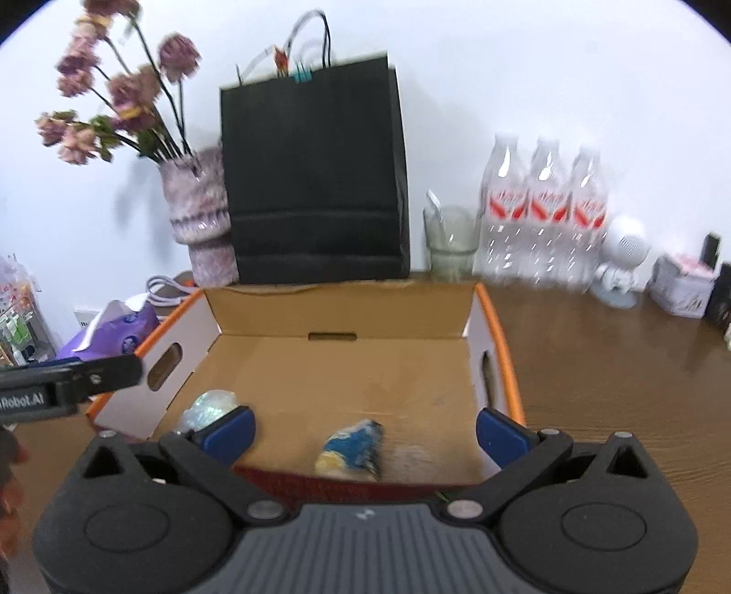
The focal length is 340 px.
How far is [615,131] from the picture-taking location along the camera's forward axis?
33.6 centimetres

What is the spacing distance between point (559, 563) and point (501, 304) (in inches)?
16.97

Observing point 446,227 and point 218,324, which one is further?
point 446,227

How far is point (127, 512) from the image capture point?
0.045 metres

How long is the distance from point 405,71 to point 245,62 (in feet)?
0.879

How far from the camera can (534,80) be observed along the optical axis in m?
0.338

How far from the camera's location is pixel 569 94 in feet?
1.088

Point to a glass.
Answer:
(450,242)

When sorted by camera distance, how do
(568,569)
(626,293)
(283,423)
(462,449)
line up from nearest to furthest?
(568,569) → (462,449) → (283,423) → (626,293)

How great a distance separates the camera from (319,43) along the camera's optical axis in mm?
375

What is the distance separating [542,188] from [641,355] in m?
0.252

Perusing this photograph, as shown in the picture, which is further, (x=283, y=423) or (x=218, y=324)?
(x=218, y=324)

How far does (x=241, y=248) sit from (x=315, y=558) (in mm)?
491

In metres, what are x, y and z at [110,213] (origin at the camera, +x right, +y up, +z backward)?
(-0.656, 0.296, -0.649)

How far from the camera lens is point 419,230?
0.513 meters

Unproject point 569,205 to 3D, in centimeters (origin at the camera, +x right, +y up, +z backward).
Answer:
(27.9, 17.0, -38.5)

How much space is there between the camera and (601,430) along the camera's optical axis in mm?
243

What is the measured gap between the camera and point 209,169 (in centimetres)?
43.7
